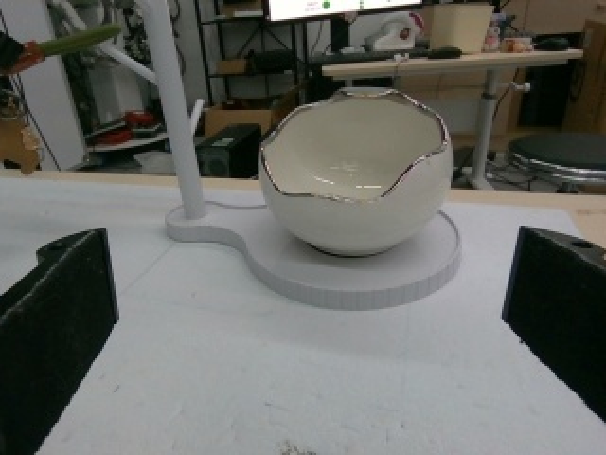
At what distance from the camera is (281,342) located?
24.5 cm

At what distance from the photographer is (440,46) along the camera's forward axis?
149.7cm

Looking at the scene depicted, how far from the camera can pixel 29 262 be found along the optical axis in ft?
1.12

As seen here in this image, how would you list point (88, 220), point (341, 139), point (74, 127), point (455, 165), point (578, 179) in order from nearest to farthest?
point (341, 139), point (88, 220), point (578, 179), point (455, 165), point (74, 127)

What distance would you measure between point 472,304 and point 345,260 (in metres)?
0.09

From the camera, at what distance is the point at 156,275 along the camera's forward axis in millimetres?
314

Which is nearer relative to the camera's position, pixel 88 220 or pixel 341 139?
pixel 341 139

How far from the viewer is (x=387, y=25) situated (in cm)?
170.4

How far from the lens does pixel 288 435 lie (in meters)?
0.19

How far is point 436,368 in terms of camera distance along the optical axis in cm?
22.5

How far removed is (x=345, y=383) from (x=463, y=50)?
151.1 cm

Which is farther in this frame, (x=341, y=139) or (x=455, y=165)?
(x=455, y=165)

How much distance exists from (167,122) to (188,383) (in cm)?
21.6

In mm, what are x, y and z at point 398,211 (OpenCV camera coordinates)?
(58, -10, 260)

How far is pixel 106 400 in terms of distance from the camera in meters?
0.21

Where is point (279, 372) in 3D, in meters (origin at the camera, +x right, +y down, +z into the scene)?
(-0.013, 0.079, 0.225)

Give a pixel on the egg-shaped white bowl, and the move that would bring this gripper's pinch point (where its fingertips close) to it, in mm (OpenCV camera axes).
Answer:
(356, 175), offset (45, -49, 232)

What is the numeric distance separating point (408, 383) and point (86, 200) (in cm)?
41.4
